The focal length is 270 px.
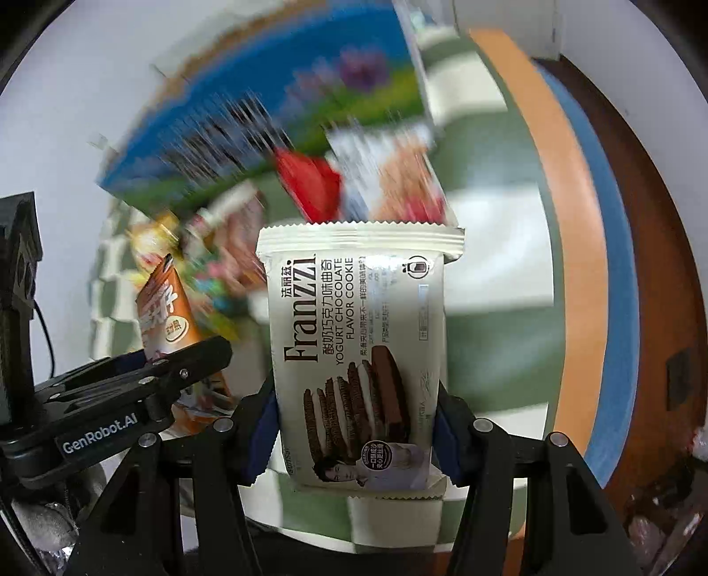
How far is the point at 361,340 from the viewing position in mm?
96

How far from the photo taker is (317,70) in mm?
126

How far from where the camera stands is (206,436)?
0.071 metres

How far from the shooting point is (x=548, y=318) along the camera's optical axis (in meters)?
0.136

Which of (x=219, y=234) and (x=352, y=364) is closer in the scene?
(x=352, y=364)

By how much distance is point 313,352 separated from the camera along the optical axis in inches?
3.87

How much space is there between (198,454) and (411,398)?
0.075 metres

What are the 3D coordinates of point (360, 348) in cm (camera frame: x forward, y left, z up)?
(9.6, -0.3, -1.7)

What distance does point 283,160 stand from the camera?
189mm

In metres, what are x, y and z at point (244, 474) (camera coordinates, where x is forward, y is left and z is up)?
(0.063, 0.031, -0.051)

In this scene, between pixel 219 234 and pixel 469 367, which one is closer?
pixel 469 367

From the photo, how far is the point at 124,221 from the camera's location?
35.2 centimetres

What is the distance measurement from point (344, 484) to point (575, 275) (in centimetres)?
17.5

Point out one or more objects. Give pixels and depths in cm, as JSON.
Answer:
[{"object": "cream Franzzi chocolate cookie packet", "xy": [357, 350], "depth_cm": 9.6}]

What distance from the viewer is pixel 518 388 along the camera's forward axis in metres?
0.138

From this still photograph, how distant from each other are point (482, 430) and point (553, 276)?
0.116 metres

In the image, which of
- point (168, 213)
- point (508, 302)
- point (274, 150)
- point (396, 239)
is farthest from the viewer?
point (168, 213)

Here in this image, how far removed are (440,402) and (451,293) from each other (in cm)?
8.2
